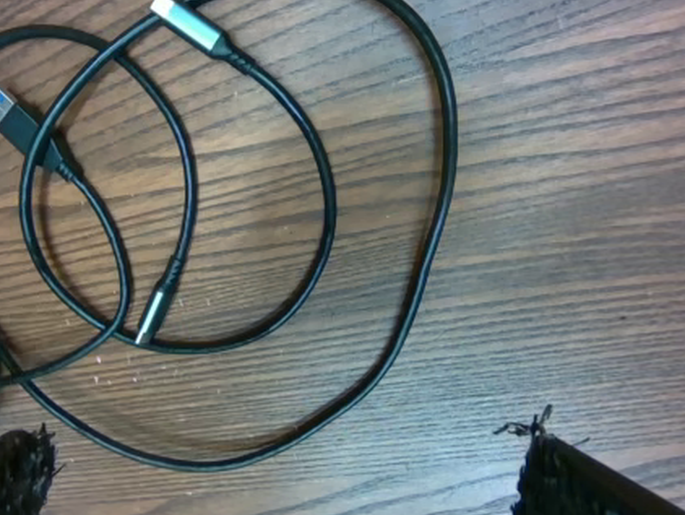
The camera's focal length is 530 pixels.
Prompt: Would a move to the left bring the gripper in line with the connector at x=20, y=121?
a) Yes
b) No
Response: a)

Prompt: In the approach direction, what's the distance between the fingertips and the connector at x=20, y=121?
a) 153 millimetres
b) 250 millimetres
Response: a)

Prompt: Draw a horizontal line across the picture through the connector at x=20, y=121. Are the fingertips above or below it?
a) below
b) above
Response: a)

